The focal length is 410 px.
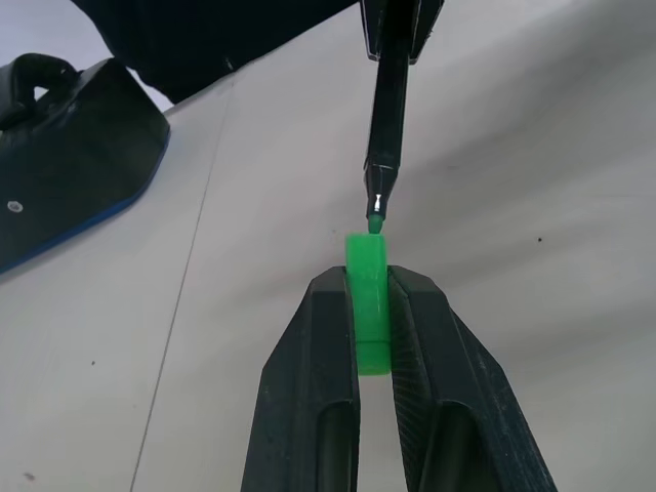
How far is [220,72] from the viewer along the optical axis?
0.608 meters

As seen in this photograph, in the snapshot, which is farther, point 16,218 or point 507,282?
point 16,218

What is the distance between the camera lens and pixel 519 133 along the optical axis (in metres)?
0.231

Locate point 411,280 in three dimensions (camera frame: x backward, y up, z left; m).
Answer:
(-0.086, -0.007, -0.018)

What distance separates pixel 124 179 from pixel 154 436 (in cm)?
29.6

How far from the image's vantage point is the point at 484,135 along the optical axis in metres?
0.243

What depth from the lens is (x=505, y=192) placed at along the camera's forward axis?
207 millimetres

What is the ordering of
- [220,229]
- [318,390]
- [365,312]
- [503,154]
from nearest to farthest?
[318,390] → [365,312] → [503,154] → [220,229]

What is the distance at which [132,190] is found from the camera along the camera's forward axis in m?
0.430

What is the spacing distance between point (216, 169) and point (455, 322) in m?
0.363

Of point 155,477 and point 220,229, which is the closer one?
point 155,477

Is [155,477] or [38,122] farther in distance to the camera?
[38,122]

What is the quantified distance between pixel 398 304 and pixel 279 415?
0.111ft

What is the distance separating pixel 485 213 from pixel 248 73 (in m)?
0.464

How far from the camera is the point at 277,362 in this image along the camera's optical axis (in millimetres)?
68

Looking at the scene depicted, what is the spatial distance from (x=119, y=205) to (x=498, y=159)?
0.381 metres

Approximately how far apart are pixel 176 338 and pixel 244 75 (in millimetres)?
428

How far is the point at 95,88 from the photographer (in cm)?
42.7

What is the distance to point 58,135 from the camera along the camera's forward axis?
0.376 m

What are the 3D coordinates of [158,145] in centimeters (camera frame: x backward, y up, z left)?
(-49.2, 12.6, 20.9)

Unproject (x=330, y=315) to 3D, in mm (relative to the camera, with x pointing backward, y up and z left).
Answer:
(-74, -12, 0)

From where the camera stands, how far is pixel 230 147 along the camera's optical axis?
41.9 cm

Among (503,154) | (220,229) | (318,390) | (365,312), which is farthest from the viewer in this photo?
(220,229)
